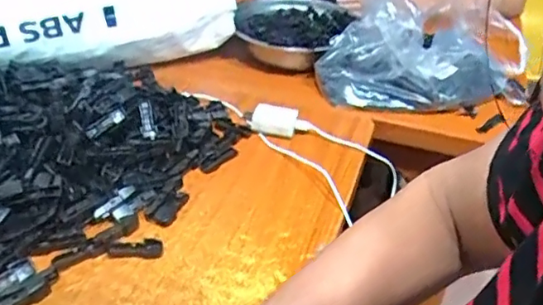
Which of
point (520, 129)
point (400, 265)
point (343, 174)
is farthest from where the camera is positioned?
point (343, 174)

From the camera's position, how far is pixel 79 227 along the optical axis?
0.542 m

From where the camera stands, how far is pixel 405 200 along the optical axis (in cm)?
40.0

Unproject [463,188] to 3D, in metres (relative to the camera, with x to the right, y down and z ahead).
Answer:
(0.131, 0.024, 0.375)

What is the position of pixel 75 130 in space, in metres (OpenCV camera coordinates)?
(-0.213, -0.024, 0.601)

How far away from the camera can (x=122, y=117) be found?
63.1 centimetres

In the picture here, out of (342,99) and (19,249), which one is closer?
(19,249)

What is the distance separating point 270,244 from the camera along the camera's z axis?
551 millimetres

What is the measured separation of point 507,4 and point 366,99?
20.75 inches

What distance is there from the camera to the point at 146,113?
2.113ft

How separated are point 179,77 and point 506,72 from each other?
1.623ft

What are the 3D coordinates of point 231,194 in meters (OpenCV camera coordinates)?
(-0.045, 0.046, 0.612)

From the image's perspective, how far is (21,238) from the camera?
520 millimetres

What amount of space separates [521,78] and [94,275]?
66.0 cm

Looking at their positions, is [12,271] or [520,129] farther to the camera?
[12,271]

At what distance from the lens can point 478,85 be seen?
2.647 feet

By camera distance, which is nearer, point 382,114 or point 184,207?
point 184,207

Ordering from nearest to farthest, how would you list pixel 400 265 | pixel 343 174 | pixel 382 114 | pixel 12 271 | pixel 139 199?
pixel 400 265 → pixel 12 271 → pixel 139 199 → pixel 343 174 → pixel 382 114

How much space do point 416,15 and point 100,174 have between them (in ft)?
1.472

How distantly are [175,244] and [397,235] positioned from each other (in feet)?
0.805

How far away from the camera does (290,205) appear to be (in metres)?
0.600

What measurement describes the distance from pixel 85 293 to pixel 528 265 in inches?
15.02

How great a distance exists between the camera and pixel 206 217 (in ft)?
1.896
